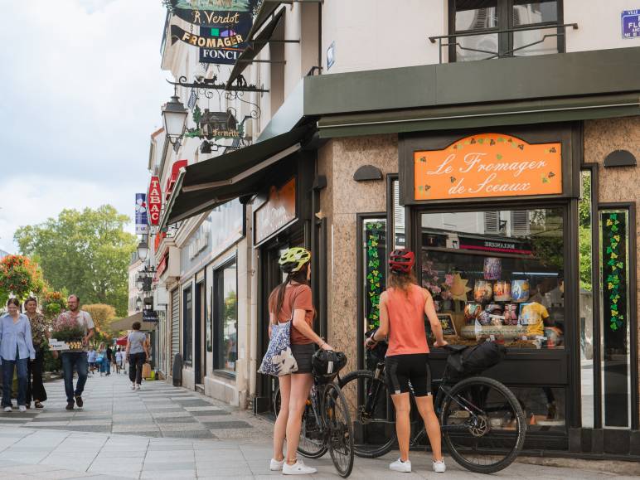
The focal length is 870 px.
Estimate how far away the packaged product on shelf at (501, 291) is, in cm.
875.0
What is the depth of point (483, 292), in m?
8.80
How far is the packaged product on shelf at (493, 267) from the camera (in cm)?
877.3
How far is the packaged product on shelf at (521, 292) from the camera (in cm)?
868.0
